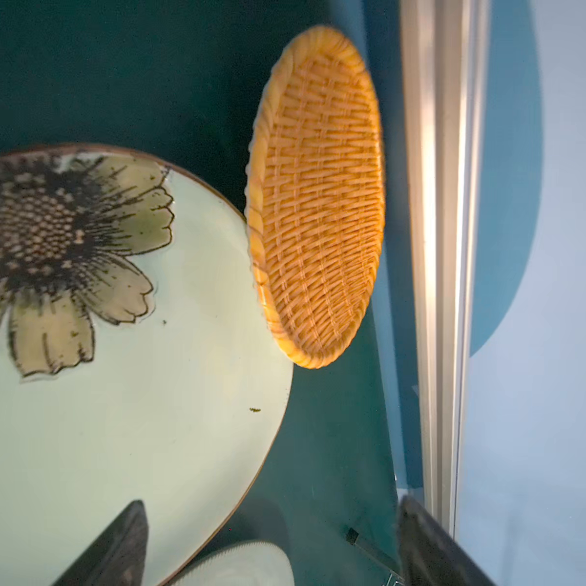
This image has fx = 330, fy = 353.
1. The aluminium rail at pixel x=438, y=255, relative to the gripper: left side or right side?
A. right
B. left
A
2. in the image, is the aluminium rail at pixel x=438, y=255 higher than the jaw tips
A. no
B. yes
B
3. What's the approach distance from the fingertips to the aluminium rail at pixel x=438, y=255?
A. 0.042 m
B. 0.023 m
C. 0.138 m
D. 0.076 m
C
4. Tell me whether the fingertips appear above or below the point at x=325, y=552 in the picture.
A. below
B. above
B
